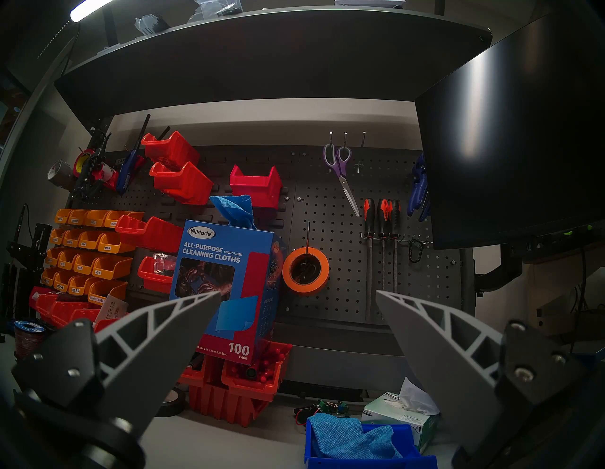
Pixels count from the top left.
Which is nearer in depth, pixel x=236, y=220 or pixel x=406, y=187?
Going with pixel x=236, y=220.

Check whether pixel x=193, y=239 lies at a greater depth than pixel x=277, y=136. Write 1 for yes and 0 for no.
0

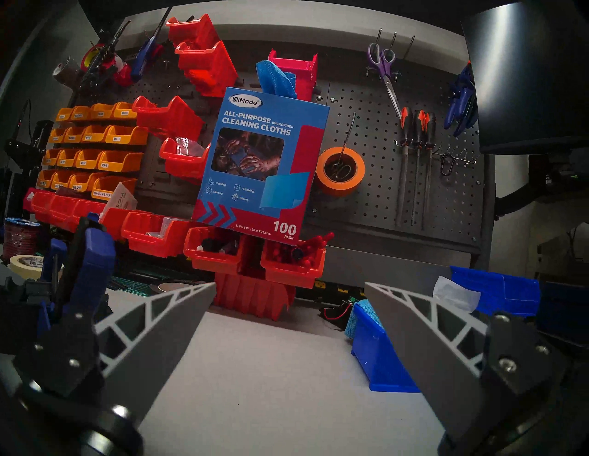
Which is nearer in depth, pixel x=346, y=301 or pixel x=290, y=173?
Going with pixel x=290, y=173.

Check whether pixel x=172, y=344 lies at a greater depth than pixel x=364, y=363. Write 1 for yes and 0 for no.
0

